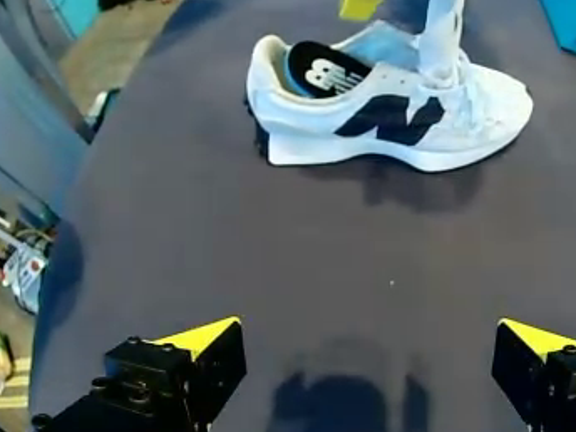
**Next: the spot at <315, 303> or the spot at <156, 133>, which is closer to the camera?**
the spot at <315, 303>

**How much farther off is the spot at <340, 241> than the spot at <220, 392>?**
22.7 cm

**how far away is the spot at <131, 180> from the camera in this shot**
39.0 cm

